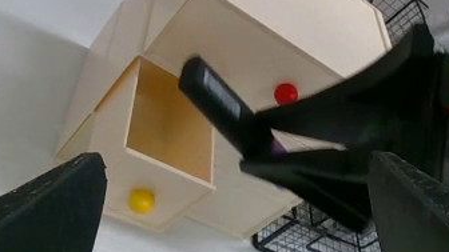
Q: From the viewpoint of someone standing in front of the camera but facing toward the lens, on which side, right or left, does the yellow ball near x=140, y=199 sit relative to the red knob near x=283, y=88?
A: right
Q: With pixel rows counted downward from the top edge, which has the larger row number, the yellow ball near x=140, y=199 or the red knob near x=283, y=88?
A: the yellow ball
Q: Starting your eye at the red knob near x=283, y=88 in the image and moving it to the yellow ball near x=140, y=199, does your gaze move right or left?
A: left
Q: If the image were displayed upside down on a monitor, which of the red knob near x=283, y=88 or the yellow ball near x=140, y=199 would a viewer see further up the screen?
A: the yellow ball
